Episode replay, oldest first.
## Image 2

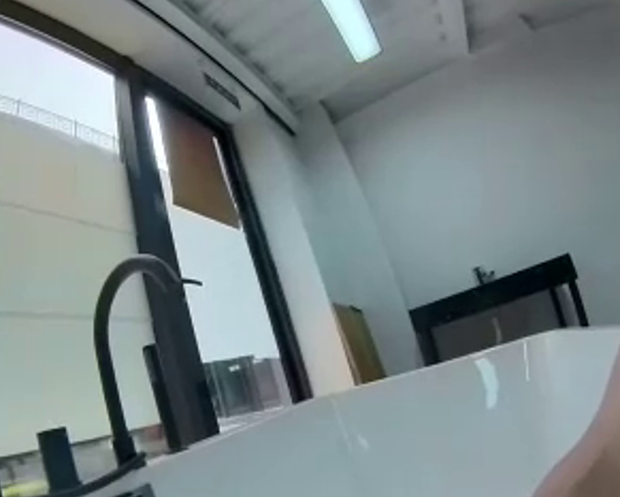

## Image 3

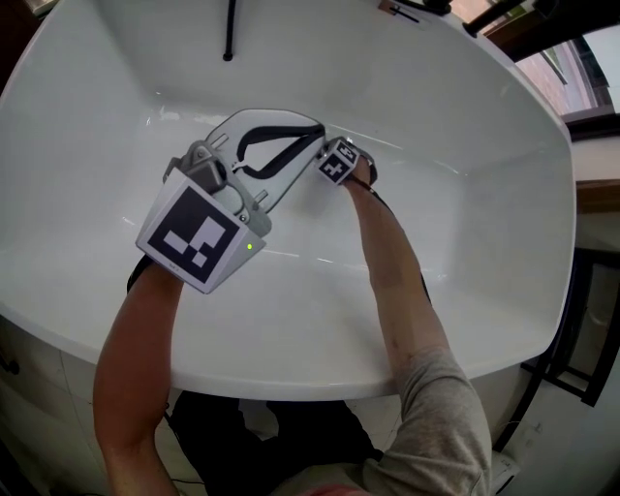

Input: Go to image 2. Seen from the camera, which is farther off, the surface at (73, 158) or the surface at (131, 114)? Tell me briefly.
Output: The surface at (131, 114) sits farther back.
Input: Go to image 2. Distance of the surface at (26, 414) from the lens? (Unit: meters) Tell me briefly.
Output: It's roughly 0.55 m from the lens.
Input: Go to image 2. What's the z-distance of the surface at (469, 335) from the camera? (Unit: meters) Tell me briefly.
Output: I'd estimate 1.88 m.
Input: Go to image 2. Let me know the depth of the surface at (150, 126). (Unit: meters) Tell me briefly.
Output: Maybe 1.59 m.
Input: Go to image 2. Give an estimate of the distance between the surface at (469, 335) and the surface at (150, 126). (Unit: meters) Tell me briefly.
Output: Close to 2.16 m.
